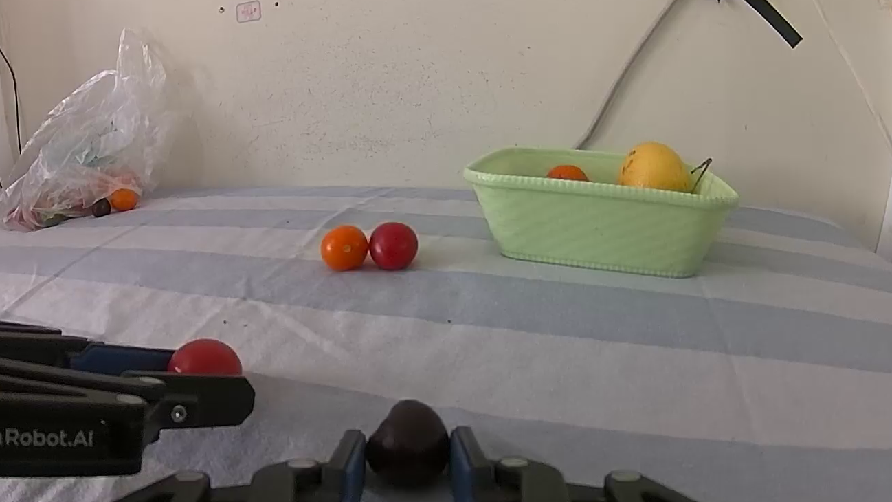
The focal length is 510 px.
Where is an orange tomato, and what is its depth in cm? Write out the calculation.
Position in the image: (345, 247)
Opposite edges: (320, 248), (368, 248)
Size in the image = 368 - 320 = 48 px
True size ≈ 2.8 cm
Distance from the camera = focal length · true size / size in the image = 510 · 2.8 / 48 = 29.8 cm
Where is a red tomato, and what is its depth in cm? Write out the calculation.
Position in the image: (394, 244)
Opposite edges: (370, 246), (418, 246)
Size in the image = 418 - 370 = 48 px
True size ≈ 2.8 cm
Distance from the camera = focal length · true size / size in the image = 510 · 2.8 / 48 = 29.8 cm
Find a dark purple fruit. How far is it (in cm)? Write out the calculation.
Position in the image: (409, 445)
Opposite edges: (387, 481), (436, 414)
Size in the image = √((436 - 387)² + (481 - 414)²) = 83 px
True size ≈ 2.4 cm
Distance from the camera = focal length · true size / size in the image = 510 · 2.4 / 83 = 14.7 cm
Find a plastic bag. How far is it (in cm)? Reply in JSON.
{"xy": [104, 138], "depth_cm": 52.4}
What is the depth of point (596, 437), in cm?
16.7
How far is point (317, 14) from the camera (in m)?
0.476
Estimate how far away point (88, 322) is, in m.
0.273
